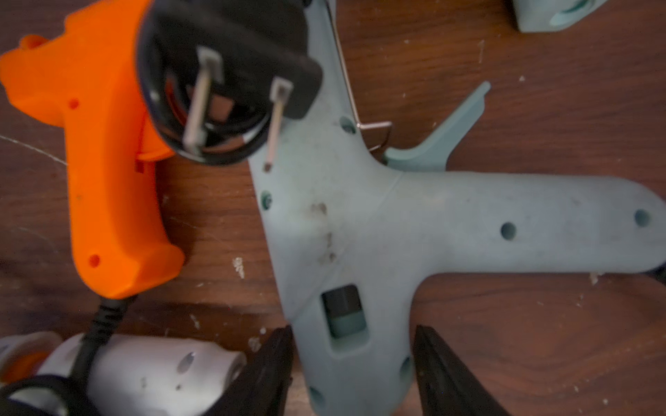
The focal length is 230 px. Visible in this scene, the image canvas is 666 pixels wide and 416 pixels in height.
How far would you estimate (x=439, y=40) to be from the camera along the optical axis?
11.6 centimetres

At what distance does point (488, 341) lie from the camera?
0.354 ft

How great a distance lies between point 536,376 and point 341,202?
0.120 metres

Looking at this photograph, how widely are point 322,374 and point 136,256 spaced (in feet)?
0.262

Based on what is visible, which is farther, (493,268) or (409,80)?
(409,80)

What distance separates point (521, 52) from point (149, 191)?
18.4 cm

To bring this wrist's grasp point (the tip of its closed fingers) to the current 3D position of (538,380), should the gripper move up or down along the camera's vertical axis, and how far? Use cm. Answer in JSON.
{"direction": "down", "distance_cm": 2.2}

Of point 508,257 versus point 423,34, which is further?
point 423,34

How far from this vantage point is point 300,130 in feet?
0.233

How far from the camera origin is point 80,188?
0.289ft

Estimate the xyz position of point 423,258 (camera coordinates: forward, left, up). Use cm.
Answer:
(7.6, -2.6, -1.5)

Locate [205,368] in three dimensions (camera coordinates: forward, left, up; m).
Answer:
(0.090, 0.054, -0.057)

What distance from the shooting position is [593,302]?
0.357ft

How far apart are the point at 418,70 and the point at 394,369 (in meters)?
0.121

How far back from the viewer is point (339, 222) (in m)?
0.071

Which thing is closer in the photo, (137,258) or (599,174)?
(137,258)

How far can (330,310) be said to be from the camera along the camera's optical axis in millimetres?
70

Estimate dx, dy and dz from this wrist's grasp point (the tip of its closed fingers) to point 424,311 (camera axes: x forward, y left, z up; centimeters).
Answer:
(1.4, -3.2, 0.7)

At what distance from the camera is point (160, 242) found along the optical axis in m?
0.095

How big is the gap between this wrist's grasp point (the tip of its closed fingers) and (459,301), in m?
0.052

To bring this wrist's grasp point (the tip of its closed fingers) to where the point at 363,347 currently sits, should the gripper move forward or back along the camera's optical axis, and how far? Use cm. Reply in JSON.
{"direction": "back", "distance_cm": 2.6}

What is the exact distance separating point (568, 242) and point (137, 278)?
15.7 cm

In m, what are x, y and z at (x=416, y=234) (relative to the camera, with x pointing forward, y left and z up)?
(0.075, -0.023, -0.007)

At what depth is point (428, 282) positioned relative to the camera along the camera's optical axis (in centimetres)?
11.0

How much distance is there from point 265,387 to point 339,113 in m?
0.078
